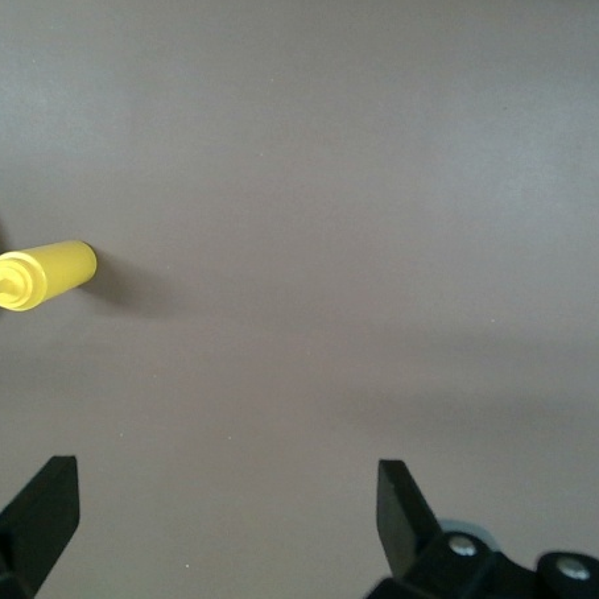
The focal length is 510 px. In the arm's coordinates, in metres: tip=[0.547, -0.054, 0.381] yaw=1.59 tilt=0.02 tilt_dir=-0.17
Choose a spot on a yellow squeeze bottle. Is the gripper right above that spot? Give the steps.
Yellow squeeze bottle: pixel (23, 279)
Spot straight below the gripper: (253, 291)
Error right in the image ≈ -0.176 m
Error up in the image ≈ 0.032 m
Image right, in the arm's axes = (cos(yaw), sin(yaw)) = (cos(1.59), sin(1.59)) = (-0.019, 1.000)
Image up, in the arm's axes = (-sin(yaw), cos(yaw)) = (-1.000, -0.019)
Move = error right * image right + error up * image up = -0.176 * (-0.019, 1.000) + 0.032 * (-1.000, -0.019) = (-0.029, -0.177) m
New position = tip + move = (0.547, -0.054) + (-0.029, -0.177) = (0.518, -0.231) m
Length of the move = sqrt((-0.029)^2 + (-0.177)^2) = 0.179 m
Lined up (within 0.02 m)? 0.179 >= 0.02, so no
